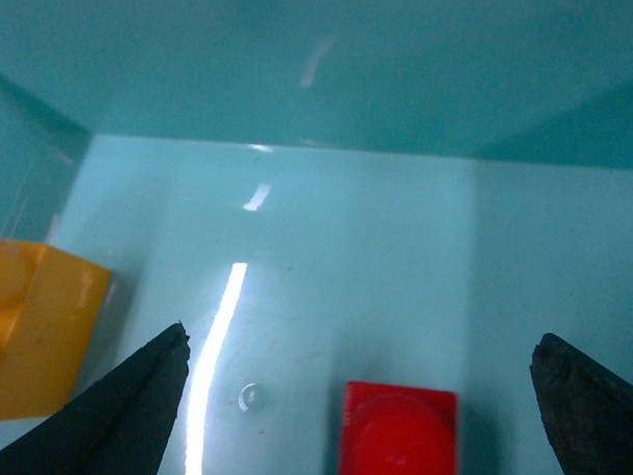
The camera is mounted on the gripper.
So how far away from us is the spot at (172,121) in this picture?
Answer:
19.2 centimetres.
Depth to the spot at (59,300), please.
Answer:
15.8 centimetres.
Would the spot at (378,322) be farther from the viewpoint than the red block at (398,434)? (yes/no)
Answer:
Yes.
Depth to the spot at (196,222), please.
Answer:
18.6 centimetres.
Looking at this photo, what's the depth of the spot at (386,434)?
Answer:
9.3 centimetres.
Give an estimate of the distance between the spot at (628,188) and the red block at (398,434).
Answer:
13.3 centimetres.
how far away is the spot at (628,188) from the camera in this shot
Answer:
15.5 centimetres.
